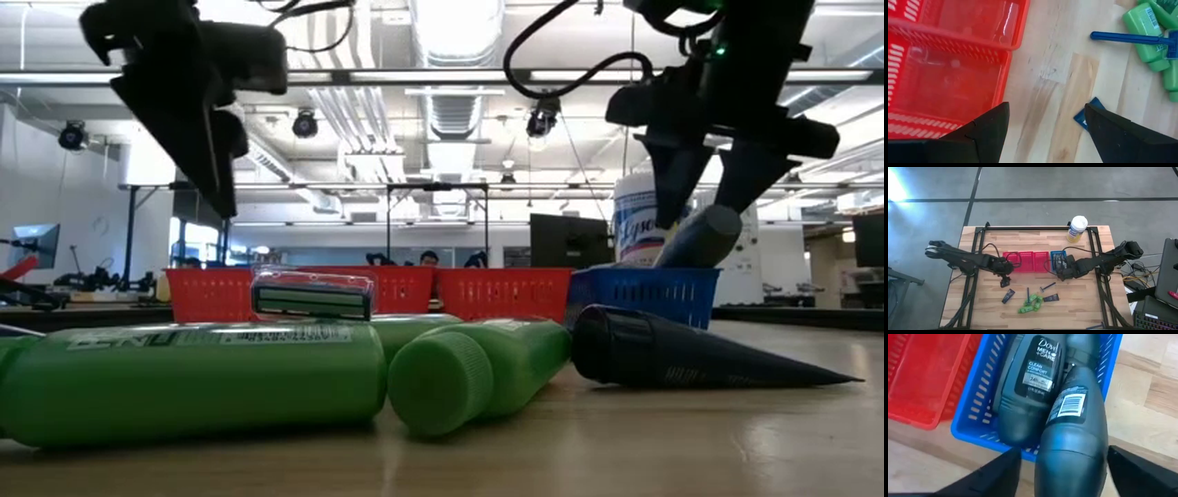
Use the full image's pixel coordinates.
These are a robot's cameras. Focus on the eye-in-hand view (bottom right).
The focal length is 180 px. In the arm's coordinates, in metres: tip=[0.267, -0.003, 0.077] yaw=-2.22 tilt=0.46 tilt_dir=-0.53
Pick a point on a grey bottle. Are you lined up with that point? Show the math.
Grey bottle: pixel (1071, 438)
Where the gripper would land: (1068, 456)
Offset right in the picture ≈ 0.002 m
Offset up in the picture ≈ 0.011 m
Picture right, in the arm's axes = (cos(yaw), sin(yaw)) = (cos(-2.22), sin(-2.22)) = (-0.605, -0.797)
Picture up, in the arm's axes = (-sin(yaw), cos(yaw)) = (0.797, -0.605)
Move = offset right × picture right + offset up × picture up = 0.002 × (-0.605, -0.797) + 0.011 × (0.797, -0.605) = (0.008, -0.008) m
Target = tip + move = (0.267, -0.003) + (0.008, -0.008) = (0.275, -0.011) m
Distance to move = √(0.008² + (-0.008)²) = 0.011 m
Lined up (within 0.02 m)? 0.011 < 0.02, so yes
